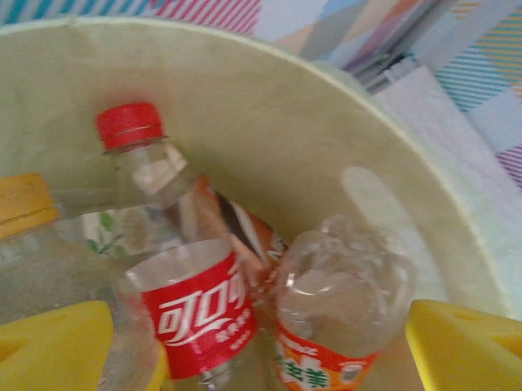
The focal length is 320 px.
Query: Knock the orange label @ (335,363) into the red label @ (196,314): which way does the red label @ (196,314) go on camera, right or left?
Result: left
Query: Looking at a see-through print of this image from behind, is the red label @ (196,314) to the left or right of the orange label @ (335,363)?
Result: right
